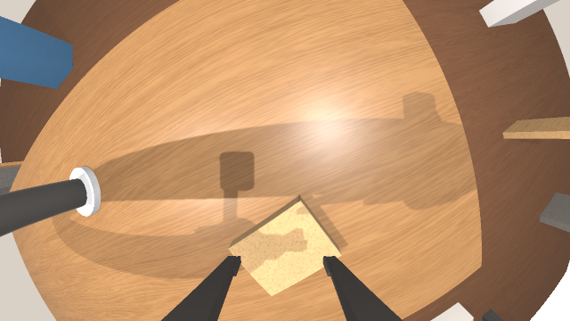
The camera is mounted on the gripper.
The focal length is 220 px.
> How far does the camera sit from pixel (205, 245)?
27.8 centimeters
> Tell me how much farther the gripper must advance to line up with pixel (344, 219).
12.4 centimeters
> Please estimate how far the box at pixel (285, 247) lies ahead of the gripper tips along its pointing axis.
10.0 centimeters
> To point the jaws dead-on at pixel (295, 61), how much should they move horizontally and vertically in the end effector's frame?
right: 1.7 centimeters, up: 19.4 centimeters
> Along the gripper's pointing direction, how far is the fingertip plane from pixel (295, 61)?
11.8 centimeters
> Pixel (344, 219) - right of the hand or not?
yes
